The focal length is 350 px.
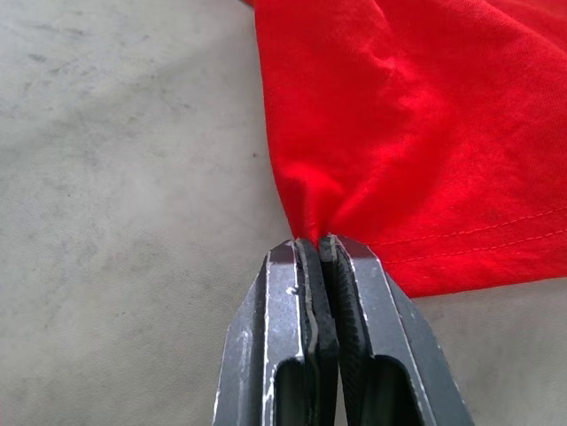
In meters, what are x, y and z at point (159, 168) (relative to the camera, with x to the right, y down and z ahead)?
(-0.041, -0.014, 0.116)

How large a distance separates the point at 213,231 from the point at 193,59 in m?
0.075

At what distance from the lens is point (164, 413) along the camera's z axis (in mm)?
85

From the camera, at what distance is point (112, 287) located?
0.318 feet

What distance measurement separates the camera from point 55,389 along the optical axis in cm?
8.5

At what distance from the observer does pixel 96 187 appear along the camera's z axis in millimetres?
110

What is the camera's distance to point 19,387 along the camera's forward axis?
84mm

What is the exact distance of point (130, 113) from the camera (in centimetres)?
12.5

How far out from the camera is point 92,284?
0.097 meters

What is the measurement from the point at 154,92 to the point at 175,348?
9.1cm

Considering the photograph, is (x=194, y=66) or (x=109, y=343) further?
(x=194, y=66)

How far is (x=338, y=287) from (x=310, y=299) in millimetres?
11

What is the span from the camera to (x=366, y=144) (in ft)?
0.391

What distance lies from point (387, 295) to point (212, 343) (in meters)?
0.050

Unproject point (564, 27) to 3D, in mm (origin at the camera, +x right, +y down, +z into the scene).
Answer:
(120, -77, 146)

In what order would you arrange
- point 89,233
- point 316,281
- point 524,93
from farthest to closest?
1. point 524,93
2. point 89,233
3. point 316,281

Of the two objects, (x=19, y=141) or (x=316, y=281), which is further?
(x=19, y=141)

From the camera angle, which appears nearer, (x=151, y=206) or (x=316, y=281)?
(x=316, y=281)

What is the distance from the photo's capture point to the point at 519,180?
0.119 metres

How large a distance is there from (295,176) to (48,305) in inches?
3.10

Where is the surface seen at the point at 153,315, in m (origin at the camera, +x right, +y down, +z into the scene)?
(-0.035, 0.029, 0.095)

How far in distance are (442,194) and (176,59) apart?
0.369 feet

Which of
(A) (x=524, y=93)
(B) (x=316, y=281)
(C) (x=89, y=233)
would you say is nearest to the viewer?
(B) (x=316, y=281)
